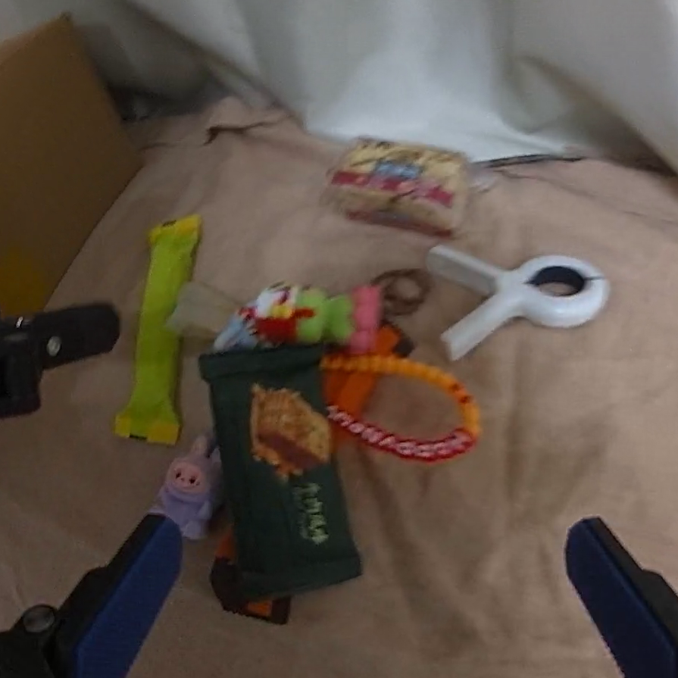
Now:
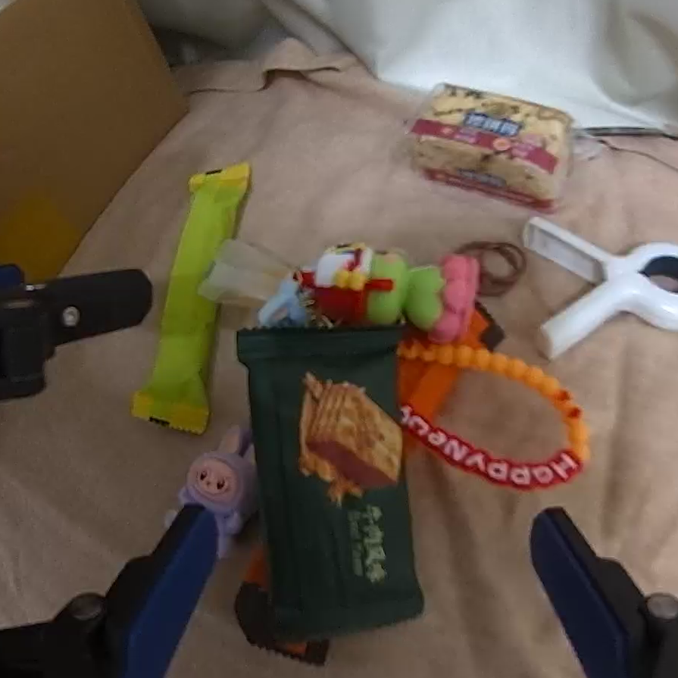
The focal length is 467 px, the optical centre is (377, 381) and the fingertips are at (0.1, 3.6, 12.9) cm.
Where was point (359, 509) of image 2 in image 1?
[301, 486]
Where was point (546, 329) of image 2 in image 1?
[446, 337]
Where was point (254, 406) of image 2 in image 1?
[216, 414]
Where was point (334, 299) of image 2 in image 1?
[271, 327]
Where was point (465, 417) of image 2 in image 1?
[386, 412]
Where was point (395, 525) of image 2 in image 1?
[330, 498]
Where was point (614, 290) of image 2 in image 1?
[504, 300]
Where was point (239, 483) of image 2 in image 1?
[207, 478]
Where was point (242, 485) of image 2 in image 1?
[209, 479]
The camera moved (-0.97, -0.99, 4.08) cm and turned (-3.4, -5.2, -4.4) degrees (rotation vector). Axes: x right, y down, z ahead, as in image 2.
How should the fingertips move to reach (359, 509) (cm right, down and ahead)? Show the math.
Same point in image 1: (301, 486)
Lens distortion: small
Without the rotation = (301, 486) rotated by (3.4, 5.2, 4.4) degrees = (338, 452)
Disparity in y = 452 - 509 = -57 px
Pixels from centre = 452 - 381 = 71 px
Depth = (focal length * move down - pixels from centre * move ahead) / disparity = (467 * (-0.99) - 71 * 4.08) / (-57) = (-462.33 - 289.68) / (-57) = -752.01 / (-57) = 13.2 cm
Right of the camera = (x - centre x) * depth / focal length = (359 - 377) * 13.2 / 467 = -0.5 cm
Down from the camera = (y - centre y) * depth / focal length = (509 - 381) * 13.2 / 467 = 3.6 cm
From the fingertips = (right, down, depth) - fingertips = (-0.5, 3.6, 13.2) - (0.1, 3.6, 12.9) = (-0.6, 0.0, 0.3) cm
Between the fingers? yes
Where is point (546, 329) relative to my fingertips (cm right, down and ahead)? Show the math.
Same point in image 1: (446, 337)
Lens distortion: too large to triangulate
Depth by eye ≈ 15.7 cm
Right of the camera ≈ 6.0 cm
Down from the camera ≈ -1.9 cm
From the fingertips = (right, down, depth) - fingertips = (6.0, -1.9, 15.7) - (0.1, 3.6, 12.9) = (5.9, -5.5, 2.8) cm
Between the fingers? no
